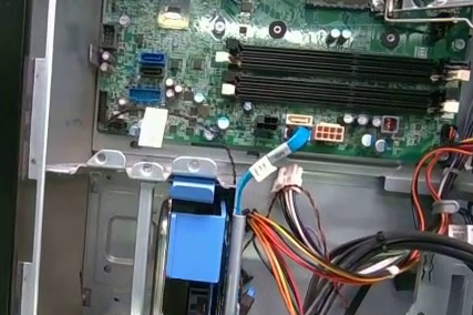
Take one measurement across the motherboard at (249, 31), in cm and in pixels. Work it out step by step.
Real span ≈ 24.5 cm
Edges: (103, 21), (468, 46)
Span in the image = √((468 − 103)² + (46 − 21)²) = 366 px
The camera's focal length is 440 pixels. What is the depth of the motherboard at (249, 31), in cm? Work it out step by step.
Distance = focal length × real span / span in the image = 440 × 24.5 / 366 = 29.5 cm
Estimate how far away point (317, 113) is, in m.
0.298
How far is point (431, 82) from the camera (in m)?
0.285
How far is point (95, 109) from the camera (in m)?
0.316
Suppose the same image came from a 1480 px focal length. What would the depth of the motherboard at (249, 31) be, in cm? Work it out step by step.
Distance = focal length × real span / span in the image = 1480 × 24.5 / 366 = 99.1 cm
